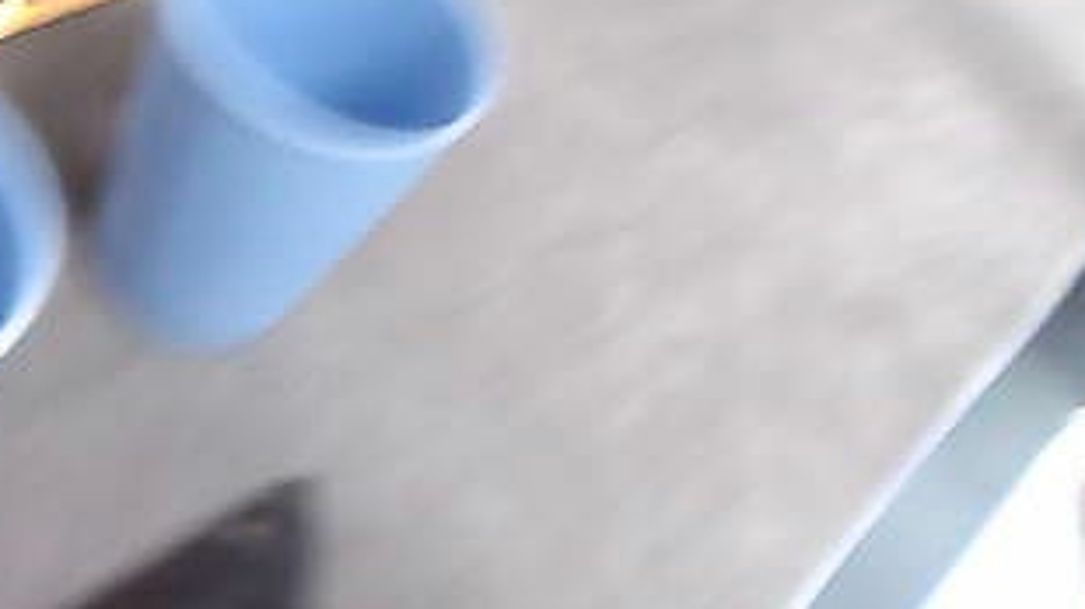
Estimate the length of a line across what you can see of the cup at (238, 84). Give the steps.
True size ≈ 7.5 cm
Edge pixels: (154, 0), (377, 223)
Size in pixels = √((377 - 154)² + (223 - 0)²) = 315 px
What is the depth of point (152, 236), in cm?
41.1
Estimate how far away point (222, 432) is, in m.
0.43
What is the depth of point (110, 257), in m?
0.43
